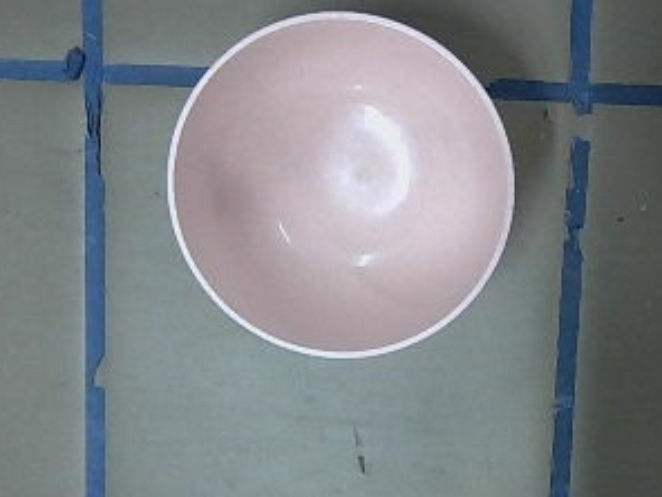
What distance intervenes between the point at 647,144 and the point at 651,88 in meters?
0.027

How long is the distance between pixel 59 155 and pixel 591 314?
27.7 centimetres

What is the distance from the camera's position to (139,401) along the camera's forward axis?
0.553 meters

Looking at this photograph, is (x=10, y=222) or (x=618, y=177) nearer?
(x=618, y=177)

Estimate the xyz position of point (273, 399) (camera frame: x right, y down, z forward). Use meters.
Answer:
(-0.028, 0.077, 0.541)

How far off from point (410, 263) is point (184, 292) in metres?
0.118

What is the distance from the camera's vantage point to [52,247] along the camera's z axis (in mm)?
547

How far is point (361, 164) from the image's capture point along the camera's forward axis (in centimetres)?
50.7

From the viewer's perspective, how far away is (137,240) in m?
0.539

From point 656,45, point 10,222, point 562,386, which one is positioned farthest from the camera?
point 10,222

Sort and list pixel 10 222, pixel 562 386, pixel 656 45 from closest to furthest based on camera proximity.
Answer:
pixel 656 45, pixel 562 386, pixel 10 222

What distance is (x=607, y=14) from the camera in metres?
0.480

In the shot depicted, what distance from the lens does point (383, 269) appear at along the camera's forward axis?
50.8 cm

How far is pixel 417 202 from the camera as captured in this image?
50.3cm

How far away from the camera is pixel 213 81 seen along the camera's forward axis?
0.450m

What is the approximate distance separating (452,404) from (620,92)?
0.582ft

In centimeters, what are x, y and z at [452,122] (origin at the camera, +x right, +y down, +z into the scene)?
(5.6, -5.8, 47.3)

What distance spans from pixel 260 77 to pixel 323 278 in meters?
0.102

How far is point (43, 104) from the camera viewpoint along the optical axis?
1.756 feet

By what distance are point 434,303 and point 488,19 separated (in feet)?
0.458

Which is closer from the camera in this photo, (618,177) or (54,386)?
(618,177)

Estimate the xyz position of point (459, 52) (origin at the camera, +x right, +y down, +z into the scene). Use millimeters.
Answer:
(62, -95, 496)
